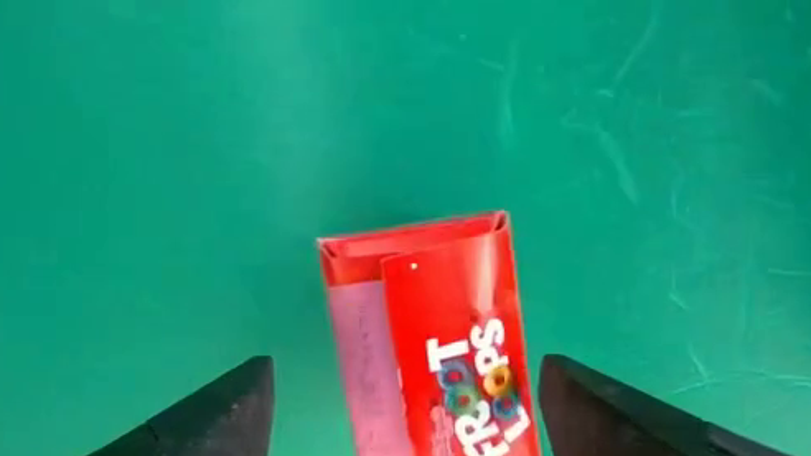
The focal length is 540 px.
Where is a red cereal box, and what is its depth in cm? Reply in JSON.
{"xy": [422, 285], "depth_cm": 11.3}
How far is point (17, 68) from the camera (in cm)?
23.2
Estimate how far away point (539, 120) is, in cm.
23.5
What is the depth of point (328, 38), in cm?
23.3
